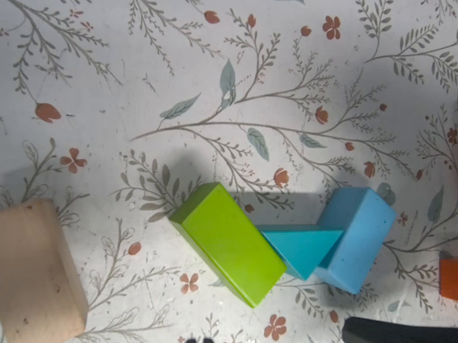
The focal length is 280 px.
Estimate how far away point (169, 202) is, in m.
0.163
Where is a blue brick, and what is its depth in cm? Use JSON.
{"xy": [356, 212], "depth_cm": 17.1}
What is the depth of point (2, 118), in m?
0.138
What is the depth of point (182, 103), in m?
0.166
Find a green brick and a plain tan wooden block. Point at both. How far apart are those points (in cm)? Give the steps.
Green brick: at (210, 220), depth ≈ 14.3 cm
Plain tan wooden block: at (22, 254), depth ≈ 11.7 cm
Difference across the image ≈ 8.0 cm
Depth difference = 14.3 - 11.7 = 2.6 cm
Straight-line distance = √(difference across the image² + depth difference²) = √(8.0² + 2.6²) = 8.4 cm
